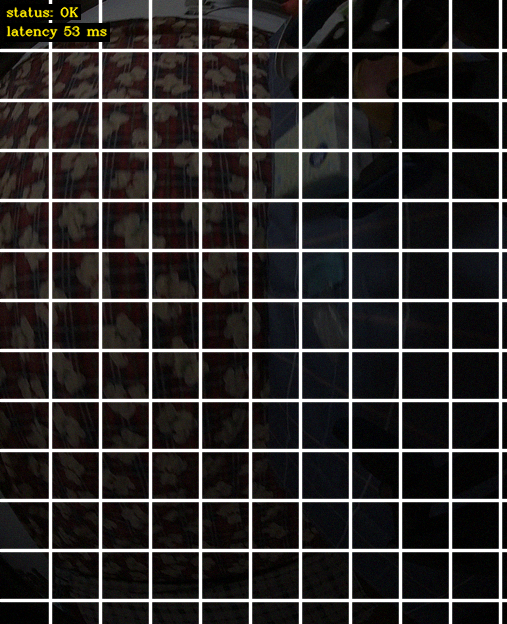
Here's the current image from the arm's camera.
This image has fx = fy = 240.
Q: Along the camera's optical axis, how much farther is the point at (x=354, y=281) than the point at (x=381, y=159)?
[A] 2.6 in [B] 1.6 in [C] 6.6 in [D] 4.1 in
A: C
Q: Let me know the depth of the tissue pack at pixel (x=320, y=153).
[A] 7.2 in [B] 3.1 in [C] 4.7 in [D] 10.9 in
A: A
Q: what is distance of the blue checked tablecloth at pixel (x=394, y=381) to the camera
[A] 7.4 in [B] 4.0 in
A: A
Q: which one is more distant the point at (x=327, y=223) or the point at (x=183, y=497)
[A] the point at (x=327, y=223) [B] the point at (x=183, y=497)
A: B
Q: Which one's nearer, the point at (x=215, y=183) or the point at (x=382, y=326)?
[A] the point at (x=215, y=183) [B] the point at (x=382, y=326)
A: B
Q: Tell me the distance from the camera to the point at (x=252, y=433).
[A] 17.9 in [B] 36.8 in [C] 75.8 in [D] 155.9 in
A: A
